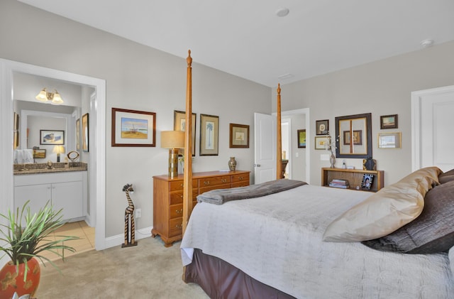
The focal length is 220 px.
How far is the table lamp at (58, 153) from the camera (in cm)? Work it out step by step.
Edges: (58, 145), (58, 162)
Real size ≈ 32.2 cm
Size in pixels = 162 - 145 = 17 px
Distance = focal length × real size / size in pixels = 220 × 32.2 / 17 = 416.7 cm
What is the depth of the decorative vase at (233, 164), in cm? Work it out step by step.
Edges: (232, 156), (232, 171)
Real size ≈ 25.9 cm
Size in pixels = 171 - 156 = 15 px
Distance = focal length × real size / size in pixels = 220 × 25.9 / 15 = 379.9 cm
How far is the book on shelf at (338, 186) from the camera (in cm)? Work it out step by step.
Edges: (328, 184), (348, 187)
Real size ≈ 35.2 cm
Size in pixels = √((348 - 328)² + (187 - 184)²) = 20 px
Distance = focal length × real size / size in pixels = 220 × 35.2 / 20 = 387.2 cm
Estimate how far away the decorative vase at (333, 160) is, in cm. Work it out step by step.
Edges: (331, 152), (333, 168)
Real size ≈ 29.6 cm
Size in pixels = √((333 - 331)² + (168 - 152)²) = 16 px
Distance = focal length × real size / size in pixels = 220 × 29.6 / 16 = 407.0 cm
